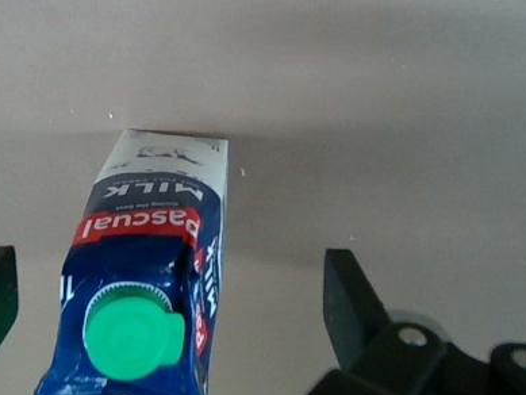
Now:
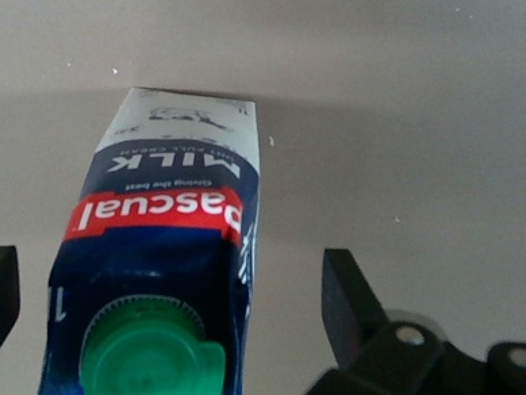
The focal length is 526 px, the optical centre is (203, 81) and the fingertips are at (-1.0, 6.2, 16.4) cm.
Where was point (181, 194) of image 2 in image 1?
[155, 211]
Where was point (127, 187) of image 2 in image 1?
[117, 207]
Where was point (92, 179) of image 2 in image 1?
[92, 202]
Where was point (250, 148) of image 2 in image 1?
[216, 177]
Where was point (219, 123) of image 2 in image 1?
[192, 159]
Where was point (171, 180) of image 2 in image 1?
[149, 202]
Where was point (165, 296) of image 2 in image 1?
[143, 283]
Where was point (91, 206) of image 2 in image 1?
[91, 221]
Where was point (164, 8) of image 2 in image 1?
[151, 63]
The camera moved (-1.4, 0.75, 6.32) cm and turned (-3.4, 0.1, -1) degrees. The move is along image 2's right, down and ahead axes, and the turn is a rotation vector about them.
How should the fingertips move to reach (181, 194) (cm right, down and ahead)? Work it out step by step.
Match in image 1: (155, 211)
Lens distortion: small
Without the rotation = (155, 211) rotated by (3.4, -0.1, 1) degrees = (153, 177)
Shift in x = 153 - 181 = -28 px
Pixels from centre = 153 - 203 = -50 px
Depth = (focal length * move right - pixels from centre * move ahead) / shift = (526 * (-1.4) - (-50) * 6.32) / (-28) = (-736.4 - (-316)) / (-28) = -420.4 / (-28) = 15.0 cm
Right of the camera = (x - centre x) * depth / focal length = (181 - 203) * 15.0 / 526 = -0.6 cm
Down from the camera = (y - centre y) * depth / focal length = (194 - 81) * 15.0 / 526 = 3.2 cm
Offset = (right, down, depth) - fingertips = (-0.6, 3.2, 15.0) - (-1.0, 6.2, 16.4) = (0.4, -3.0, -1.4) cm
Between the fingers? no
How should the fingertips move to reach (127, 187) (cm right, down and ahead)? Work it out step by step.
Match in image 1: (117, 207)
Lens distortion: small, but the parallax is too slight for a reliable depth
Depth: about 16.6 cm
Right of the camera = (x - centre x) * depth / focal length = (127 - 203) * 16.6 / 526 = -2.4 cm
Down from the camera = (y - centre y) * depth / focal length = (187 - 81) * 16.6 / 526 = 3.3 cm
Offset = (right, down, depth) - fingertips = (-2.4, 3.3, 16.6) - (-1.0, 6.2, 16.4) = (-1.4, -2.9, 0.2) cm
Between the fingers? no
